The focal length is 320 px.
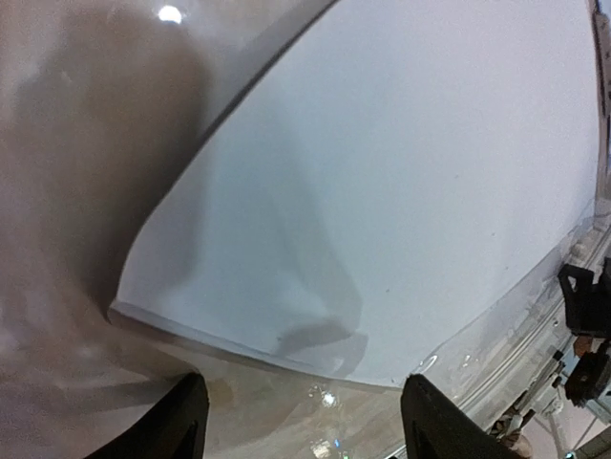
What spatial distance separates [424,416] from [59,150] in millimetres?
108

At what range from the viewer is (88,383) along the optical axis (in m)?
0.076

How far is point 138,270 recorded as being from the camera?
0.070m

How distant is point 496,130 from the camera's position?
10.7 centimetres

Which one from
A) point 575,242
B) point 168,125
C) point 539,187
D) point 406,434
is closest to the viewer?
point 168,125

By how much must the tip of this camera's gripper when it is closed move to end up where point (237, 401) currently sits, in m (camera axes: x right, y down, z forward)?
(-0.025, 0.013, 0.015)

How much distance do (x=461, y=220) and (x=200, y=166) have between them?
0.101 meters

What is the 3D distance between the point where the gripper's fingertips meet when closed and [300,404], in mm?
42

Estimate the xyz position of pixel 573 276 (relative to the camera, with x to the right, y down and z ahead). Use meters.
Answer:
(0.276, 0.053, 0.250)

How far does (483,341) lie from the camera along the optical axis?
0.204 metres

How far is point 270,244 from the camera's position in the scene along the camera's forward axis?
8.4 centimetres

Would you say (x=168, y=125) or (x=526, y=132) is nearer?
(x=168, y=125)

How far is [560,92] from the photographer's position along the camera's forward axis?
0.122 metres

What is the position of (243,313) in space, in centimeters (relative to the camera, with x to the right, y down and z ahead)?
(-1.7, 2.5, 9.0)

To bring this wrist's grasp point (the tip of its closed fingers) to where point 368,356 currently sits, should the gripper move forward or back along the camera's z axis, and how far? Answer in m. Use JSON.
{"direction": "forward", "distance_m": 0.039}

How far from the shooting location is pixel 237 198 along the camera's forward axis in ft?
0.243

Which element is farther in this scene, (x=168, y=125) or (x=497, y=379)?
(x=497, y=379)

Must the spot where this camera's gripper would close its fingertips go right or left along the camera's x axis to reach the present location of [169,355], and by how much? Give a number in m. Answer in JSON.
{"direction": "left", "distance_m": 0.039}

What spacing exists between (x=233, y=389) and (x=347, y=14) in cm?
11.9

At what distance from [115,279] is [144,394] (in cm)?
4.6

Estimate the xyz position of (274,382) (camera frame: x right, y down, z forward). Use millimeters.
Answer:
(-11, 58, 111)

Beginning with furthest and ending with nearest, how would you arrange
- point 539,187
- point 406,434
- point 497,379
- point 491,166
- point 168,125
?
point 497,379
point 539,187
point 491,166
point 406,434
point 168,125

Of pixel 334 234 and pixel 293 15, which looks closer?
pixel 293 15

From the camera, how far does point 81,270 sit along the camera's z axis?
0.063 m

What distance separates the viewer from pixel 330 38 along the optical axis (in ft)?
0.217

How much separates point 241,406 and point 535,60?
18.6cm

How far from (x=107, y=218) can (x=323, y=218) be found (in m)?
0.054
